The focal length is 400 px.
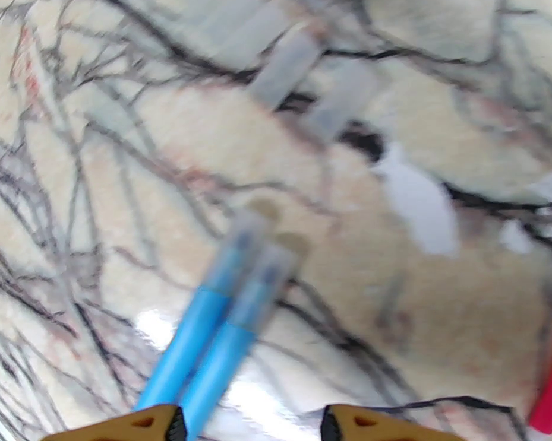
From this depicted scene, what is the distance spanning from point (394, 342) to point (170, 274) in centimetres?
10.1

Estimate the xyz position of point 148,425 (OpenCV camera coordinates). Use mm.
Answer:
(-29, 49, 80)

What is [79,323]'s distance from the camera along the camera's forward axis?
0.18m

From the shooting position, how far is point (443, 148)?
0.15 metres

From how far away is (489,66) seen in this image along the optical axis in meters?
0.15

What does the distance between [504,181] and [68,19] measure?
26.0 cm

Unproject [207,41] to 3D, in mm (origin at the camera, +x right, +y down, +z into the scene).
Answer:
(-33, -88, 181)

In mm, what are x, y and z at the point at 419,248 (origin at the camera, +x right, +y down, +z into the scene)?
(58, 12, 154)

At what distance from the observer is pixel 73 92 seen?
195 mm

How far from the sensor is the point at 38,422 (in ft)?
0.60

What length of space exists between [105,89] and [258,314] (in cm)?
14.0

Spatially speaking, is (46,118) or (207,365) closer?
(207,365)

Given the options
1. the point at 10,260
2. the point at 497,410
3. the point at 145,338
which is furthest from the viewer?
the point at 10,260

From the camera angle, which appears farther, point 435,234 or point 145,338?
point 145,338

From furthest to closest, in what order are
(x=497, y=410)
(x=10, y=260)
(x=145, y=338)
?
(x=10, y=260) → (x=145, y=338) → (x=497, y=410)

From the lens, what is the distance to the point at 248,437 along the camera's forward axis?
159 millimetres

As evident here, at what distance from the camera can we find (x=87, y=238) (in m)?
0.18

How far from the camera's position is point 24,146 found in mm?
199

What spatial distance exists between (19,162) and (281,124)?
0.516 ft

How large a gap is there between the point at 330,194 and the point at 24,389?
0.681ft

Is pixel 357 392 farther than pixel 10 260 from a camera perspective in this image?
No

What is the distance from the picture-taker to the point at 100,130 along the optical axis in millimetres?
188

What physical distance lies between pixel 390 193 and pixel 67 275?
0.16 meters
